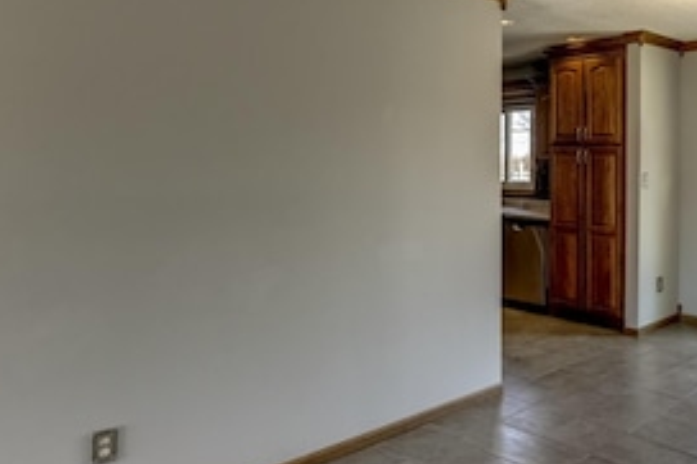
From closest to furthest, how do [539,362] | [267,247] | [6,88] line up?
[6,88], [267,247], [539,362]

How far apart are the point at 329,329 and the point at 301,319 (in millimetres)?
166

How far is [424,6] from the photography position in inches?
140

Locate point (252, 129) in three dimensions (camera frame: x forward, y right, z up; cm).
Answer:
(308, -37, 44)

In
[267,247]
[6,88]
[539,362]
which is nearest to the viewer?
[6,88]

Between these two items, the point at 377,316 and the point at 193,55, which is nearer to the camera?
the point at 193,55

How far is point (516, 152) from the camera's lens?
23.2 ft

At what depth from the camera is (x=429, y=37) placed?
3.59 m

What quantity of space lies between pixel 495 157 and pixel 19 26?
7.70 ft

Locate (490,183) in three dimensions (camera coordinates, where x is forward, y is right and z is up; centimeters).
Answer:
(396, 84, 28)

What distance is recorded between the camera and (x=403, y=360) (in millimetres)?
3695

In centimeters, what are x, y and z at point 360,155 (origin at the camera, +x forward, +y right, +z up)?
(342, 8, 38)

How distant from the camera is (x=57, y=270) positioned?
9.03 feet

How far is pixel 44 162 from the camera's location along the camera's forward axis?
106 inches

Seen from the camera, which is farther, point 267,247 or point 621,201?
point 621,201

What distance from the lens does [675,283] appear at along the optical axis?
5.46 m

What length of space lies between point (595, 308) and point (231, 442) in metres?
3.40

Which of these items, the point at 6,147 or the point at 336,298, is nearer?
the point at 6,147

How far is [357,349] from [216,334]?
0.73m

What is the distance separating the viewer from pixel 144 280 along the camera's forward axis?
9.54ft

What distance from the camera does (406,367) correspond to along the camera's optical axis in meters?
3.71

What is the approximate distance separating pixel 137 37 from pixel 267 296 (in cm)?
116

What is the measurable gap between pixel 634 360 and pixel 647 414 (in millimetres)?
1041
